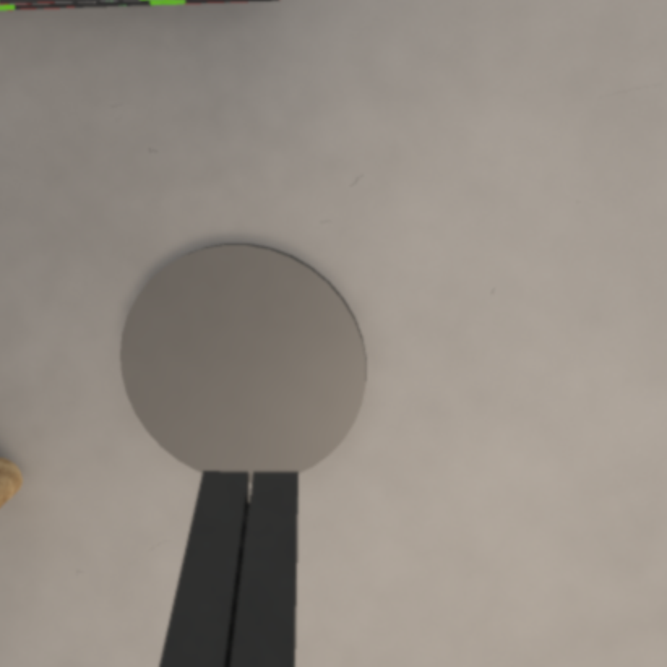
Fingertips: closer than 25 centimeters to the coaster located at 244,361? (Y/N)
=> Y
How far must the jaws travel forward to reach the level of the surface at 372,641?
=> 8 centimeters or so.
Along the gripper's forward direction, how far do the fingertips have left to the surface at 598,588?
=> Still 8 centimeters.
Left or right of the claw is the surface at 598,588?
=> Confirmed: right.
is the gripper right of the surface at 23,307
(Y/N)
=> Y
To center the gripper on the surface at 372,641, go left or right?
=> Right.
